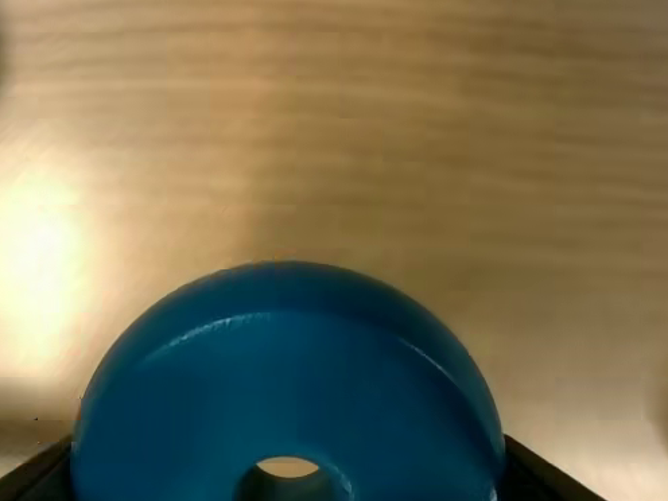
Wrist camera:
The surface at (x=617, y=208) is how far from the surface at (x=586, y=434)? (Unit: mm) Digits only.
74
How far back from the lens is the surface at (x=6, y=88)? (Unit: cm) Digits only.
12.5
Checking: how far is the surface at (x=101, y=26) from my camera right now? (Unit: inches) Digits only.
4.9
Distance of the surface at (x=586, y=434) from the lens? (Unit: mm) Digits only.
173
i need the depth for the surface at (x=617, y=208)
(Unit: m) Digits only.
0.154
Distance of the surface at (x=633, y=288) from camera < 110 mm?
no
